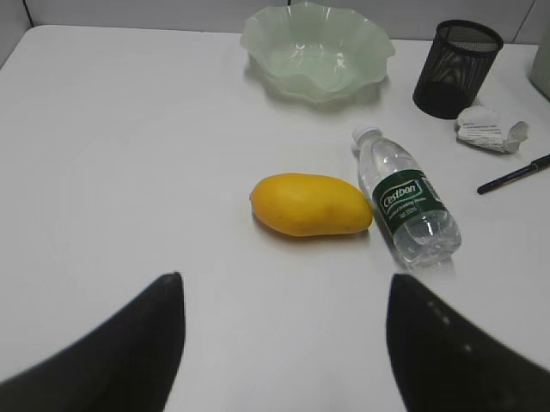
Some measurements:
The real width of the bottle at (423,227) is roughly 6 cm.
